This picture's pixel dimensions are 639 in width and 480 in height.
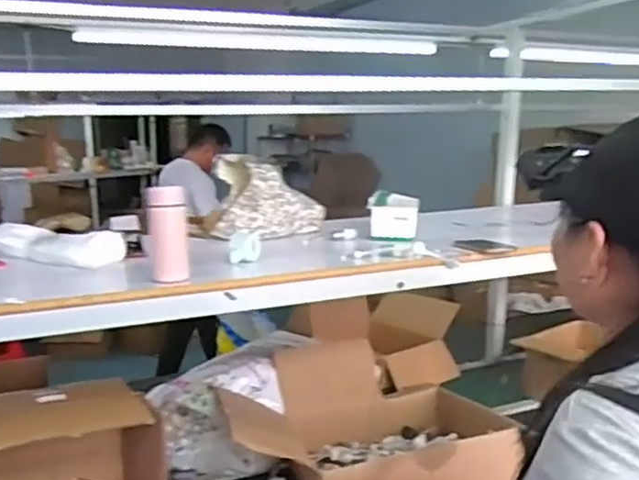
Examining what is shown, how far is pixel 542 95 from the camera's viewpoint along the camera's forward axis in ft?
7.426

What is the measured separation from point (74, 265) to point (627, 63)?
1627 millimetres

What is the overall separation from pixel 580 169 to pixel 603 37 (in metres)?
1.480

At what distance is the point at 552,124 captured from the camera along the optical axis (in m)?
2.294

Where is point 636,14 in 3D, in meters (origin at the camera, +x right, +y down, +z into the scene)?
(0.854, -0.600, 1.959)

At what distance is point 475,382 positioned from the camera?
2142mm

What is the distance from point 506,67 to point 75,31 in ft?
4.170

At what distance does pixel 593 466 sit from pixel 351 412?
1.127 metres

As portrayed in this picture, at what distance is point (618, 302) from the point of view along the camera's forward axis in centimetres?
66.5

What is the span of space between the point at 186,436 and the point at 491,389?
3.506ft

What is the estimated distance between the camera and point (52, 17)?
185.6 cm

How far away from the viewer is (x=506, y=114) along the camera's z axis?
2.141 m

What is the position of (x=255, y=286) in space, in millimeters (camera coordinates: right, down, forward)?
(-114, 84, 1145)

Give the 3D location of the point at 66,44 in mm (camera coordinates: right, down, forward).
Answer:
(-730, -551, 1940)

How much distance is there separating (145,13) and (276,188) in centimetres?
78.7

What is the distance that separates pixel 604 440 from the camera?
54.2cm

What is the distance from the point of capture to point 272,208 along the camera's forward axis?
63.73 inches

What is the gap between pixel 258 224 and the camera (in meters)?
1.608
